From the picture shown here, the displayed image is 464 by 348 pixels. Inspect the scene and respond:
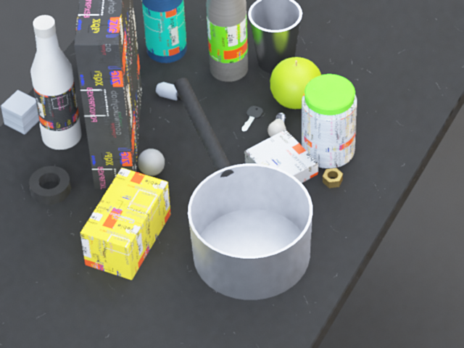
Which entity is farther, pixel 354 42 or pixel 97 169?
pixel 354 42

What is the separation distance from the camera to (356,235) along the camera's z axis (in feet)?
7.387

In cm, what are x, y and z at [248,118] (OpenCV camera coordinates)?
(2.5, -8.5, 241.3)

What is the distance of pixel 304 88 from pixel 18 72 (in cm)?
114.5

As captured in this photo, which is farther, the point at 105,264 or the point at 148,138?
the point at 148,138

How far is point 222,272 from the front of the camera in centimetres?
214.8

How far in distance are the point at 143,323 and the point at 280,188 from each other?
27.4 centimetres

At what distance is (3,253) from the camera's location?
2250mm

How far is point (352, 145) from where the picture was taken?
7.629ft

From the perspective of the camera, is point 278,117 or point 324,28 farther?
point 324,28

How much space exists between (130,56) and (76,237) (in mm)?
272

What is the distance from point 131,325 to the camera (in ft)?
7.078

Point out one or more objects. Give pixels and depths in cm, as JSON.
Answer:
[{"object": "plug", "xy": [167, 91], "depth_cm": 243.1}]

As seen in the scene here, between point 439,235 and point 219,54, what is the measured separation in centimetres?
79.4

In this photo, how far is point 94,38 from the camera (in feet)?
6.942

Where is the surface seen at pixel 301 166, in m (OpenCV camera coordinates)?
(0.101, -0.011, 2.306)

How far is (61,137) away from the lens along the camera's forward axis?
7.750 ft

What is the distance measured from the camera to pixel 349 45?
2514 mm
